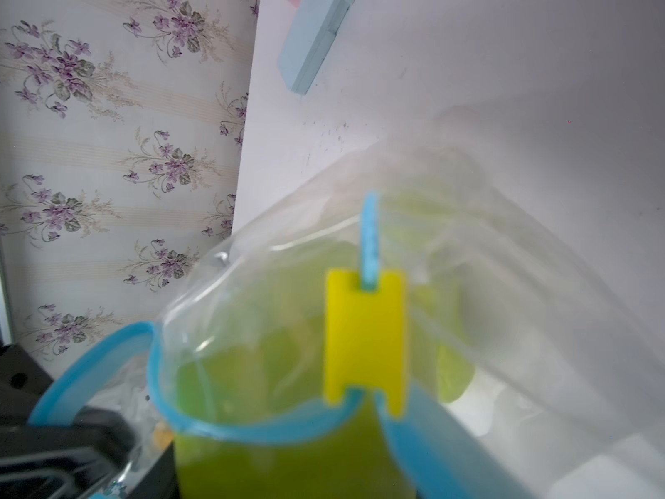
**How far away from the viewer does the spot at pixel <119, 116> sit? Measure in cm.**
46.7 cm

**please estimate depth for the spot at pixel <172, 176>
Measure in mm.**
556 mm

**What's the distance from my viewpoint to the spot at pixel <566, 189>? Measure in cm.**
18.4 cm

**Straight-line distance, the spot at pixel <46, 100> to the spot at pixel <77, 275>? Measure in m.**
0.292 m

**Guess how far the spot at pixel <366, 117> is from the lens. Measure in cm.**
30.3 cm

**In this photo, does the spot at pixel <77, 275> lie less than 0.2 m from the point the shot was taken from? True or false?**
False

